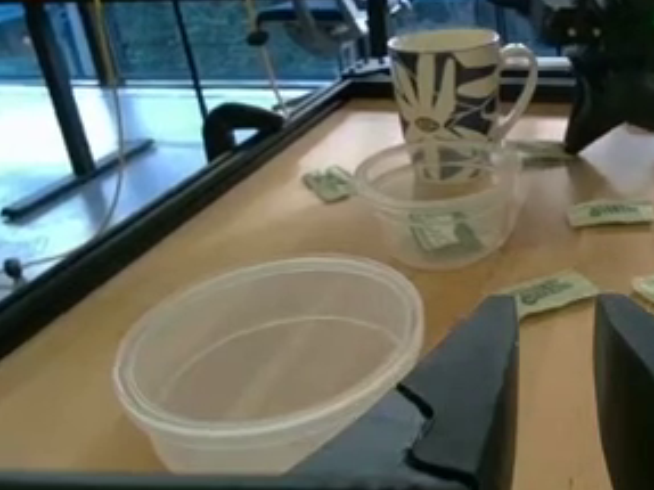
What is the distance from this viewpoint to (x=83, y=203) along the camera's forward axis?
2.957 metres

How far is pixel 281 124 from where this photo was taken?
694 millimetres

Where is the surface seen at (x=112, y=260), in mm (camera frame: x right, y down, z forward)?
(-136, 9, 519)

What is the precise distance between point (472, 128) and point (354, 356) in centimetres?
28.7

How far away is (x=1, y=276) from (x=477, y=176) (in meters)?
2.277

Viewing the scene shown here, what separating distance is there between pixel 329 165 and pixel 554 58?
0.300 metres

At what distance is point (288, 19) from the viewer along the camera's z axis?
288.6 cm

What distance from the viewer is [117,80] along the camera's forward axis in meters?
3.590

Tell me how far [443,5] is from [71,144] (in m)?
1.658

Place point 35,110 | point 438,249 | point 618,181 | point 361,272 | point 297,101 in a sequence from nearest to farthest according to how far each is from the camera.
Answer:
1. point 361,272
2. point 438,249
3. point 618,181
4. point 297,101
5. point 35,110

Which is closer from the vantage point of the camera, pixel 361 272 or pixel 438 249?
pixel 361 272

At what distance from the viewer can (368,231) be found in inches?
20.49

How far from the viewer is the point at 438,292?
0.435 metres

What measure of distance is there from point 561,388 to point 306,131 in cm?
44.4

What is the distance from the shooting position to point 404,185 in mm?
514

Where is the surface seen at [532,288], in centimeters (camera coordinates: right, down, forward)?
(12.0, 2.6, 41.9)

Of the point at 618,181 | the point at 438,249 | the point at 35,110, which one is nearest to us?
the point at 438,249

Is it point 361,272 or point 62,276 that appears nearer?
point 361,272

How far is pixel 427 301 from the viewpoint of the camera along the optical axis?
1.401 ft

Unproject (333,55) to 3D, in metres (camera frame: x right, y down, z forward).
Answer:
(0.034, -0.758, 2.968)

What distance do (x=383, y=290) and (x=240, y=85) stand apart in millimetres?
3445

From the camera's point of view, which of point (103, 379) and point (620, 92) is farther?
point (620, 92)

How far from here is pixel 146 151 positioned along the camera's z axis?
3370mm
